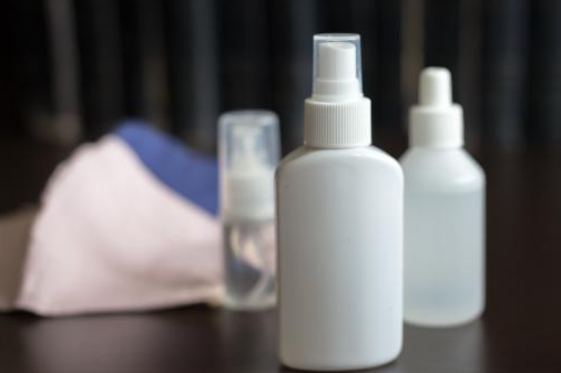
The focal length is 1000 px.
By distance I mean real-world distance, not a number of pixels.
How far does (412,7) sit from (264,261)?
2.32 feet

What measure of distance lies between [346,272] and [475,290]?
11 cm

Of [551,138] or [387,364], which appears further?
[551,138]

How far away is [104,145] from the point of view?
773 mm

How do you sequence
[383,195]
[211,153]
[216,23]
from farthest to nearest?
[216,23] → [211,153] → [383,195]

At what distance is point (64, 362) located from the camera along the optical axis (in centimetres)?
55

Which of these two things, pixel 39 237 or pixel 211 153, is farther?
pixel 211 153

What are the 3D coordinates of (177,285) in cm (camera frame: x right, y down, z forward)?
(-7, 6, 65)

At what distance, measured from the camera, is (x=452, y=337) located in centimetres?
57

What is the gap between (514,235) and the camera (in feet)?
2.48

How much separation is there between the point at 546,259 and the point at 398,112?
605 mm

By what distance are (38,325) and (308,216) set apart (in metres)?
0.21

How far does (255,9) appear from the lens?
51.4 inches

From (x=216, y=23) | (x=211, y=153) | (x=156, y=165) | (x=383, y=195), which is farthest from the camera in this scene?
(x=216, y=23)

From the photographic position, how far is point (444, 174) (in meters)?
0.57

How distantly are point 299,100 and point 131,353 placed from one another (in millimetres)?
785

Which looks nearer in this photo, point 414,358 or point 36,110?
point 414,358

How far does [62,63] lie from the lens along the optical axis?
140 centimetres

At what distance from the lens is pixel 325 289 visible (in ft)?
1.67

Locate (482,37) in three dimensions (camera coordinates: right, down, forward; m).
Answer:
(0.24, -0.18, 1.20)

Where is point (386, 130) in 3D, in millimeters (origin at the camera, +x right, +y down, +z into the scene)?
(138, -74, 1294)

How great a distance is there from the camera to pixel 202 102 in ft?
4.40

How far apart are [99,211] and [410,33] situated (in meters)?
0.66
